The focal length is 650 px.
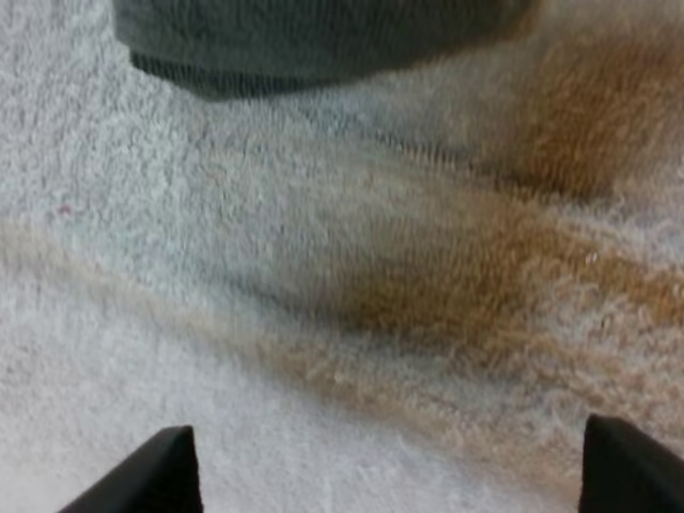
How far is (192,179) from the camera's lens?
0.26 metres

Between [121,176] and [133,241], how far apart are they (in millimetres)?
26

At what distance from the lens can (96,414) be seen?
0.26 meters

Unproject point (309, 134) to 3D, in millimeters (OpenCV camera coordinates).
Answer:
(-15, -50, 248)

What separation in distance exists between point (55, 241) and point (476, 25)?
18.3 cm

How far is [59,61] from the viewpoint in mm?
260

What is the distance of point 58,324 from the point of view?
26.3 centimetres

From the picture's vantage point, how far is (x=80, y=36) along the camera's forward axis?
259 millimetres

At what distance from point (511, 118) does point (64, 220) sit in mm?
179

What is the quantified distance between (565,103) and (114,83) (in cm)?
17.1

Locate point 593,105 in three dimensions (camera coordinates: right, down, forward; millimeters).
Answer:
(86, -57, 232)

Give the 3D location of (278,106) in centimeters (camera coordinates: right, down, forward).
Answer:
(-2.7, -6.1, 24.8)

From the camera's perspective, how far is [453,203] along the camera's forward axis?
0.24 m

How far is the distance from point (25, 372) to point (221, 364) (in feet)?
0.27

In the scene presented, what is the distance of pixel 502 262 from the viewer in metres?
0.24

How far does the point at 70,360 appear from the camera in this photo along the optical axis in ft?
0.86

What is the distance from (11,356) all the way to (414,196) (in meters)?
0.17

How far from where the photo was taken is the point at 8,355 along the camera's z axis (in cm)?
26.6
